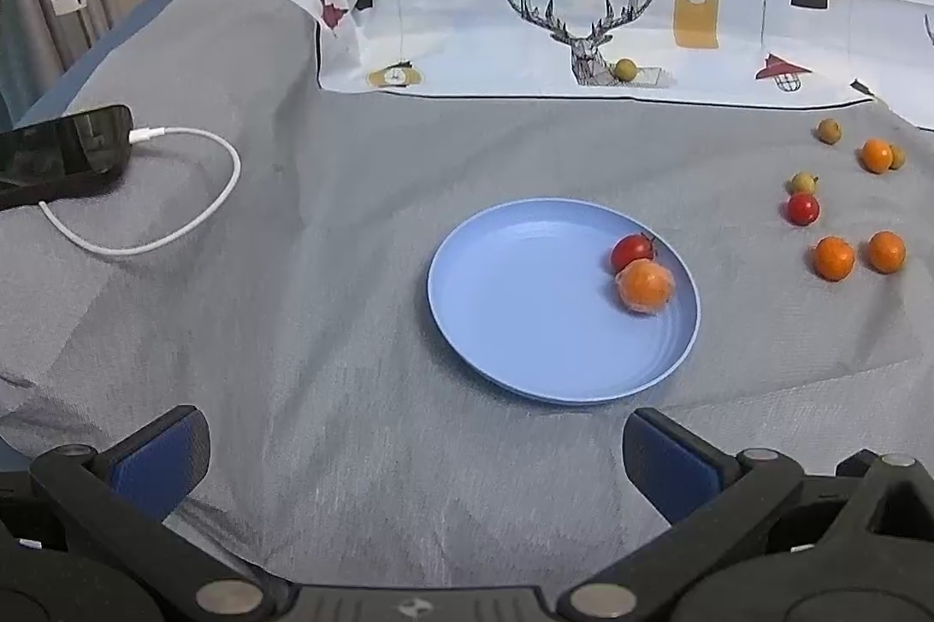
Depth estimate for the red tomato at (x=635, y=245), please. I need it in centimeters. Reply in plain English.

Along the camera's viewing axis, the red tomato at (x=635, y=245) is 46.3 centimeters out.

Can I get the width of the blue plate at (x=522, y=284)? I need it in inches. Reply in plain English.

The span of the blue plate at (x=522, y=284) from edge to edge is 7.7 inches.

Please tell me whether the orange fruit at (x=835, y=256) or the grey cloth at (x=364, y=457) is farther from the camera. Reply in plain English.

Of the orange fruit at (x=835, y=256) and the grey cloth at (x=364, y=457), the one farther from the camera is the orange fruit.

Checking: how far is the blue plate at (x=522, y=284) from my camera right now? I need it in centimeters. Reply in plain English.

Seen from the camera, the blue plate at (x=522, y=284) lies at a depth of 46.8 centimeters.

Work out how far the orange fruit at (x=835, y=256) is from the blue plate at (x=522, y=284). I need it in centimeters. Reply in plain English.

Measured point to point, the orange fruit at (x=835, y=256) and the blue plate at (x=522, y=284) are 27.0 centimeters apart.

